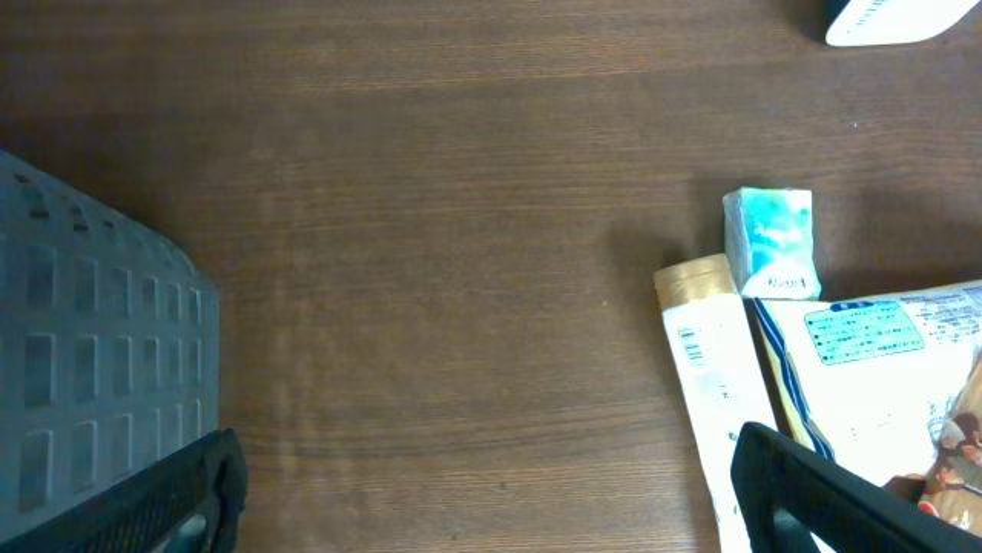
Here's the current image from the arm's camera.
[request] Tell me the along-axis distance from the gripper's tips to the grey basket at pixel x=108, y=294.
[reply] about 0.131 metres
[request] The gripper must shift which way to line up with the grey basket at pixel x=108, y=294, left or right?
[reply] left
